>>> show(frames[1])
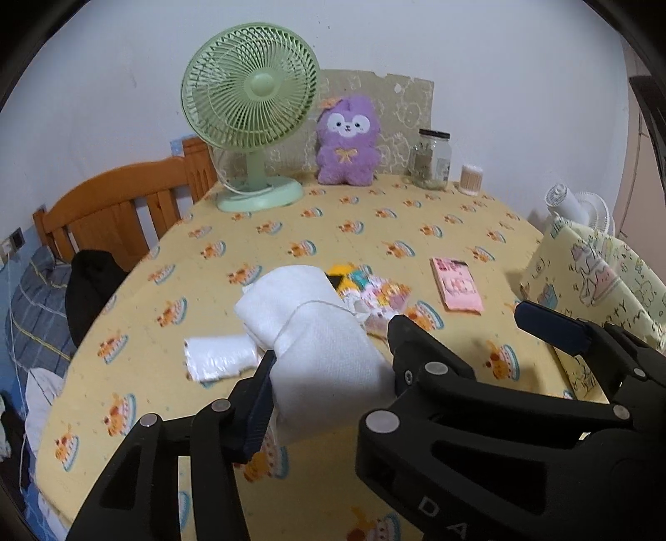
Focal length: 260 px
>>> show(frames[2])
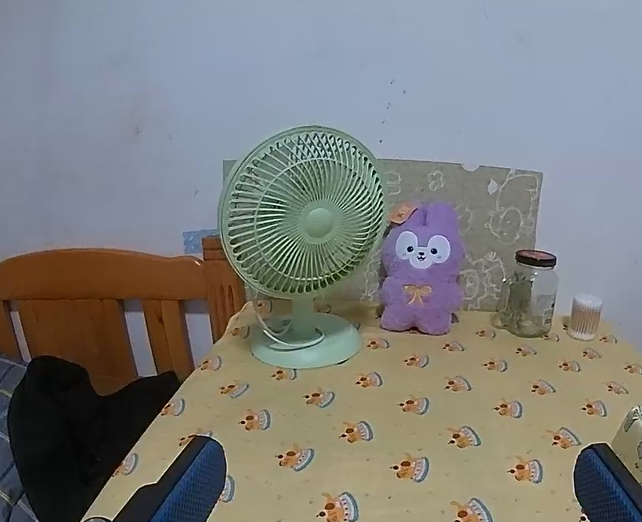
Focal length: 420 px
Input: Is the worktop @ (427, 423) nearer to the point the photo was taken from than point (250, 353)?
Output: Yes
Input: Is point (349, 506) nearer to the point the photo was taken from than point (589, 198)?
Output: Yes
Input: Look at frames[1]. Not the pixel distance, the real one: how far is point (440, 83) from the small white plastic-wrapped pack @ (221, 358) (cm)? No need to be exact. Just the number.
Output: 73
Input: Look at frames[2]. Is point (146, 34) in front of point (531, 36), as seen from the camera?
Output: No
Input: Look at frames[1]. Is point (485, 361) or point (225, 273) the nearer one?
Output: point (485, 361)
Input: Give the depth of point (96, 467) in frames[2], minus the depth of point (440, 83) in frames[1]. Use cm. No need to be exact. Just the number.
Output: 24
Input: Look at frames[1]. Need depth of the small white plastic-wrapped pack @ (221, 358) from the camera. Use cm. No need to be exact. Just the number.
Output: 16
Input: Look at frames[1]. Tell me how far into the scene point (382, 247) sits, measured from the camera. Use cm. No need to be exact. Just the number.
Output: 31
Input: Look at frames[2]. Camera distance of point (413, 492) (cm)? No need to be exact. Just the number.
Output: 33
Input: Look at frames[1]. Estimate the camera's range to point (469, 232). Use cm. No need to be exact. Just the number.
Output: 36
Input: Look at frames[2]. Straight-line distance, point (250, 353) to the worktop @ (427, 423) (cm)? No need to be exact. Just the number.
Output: 30
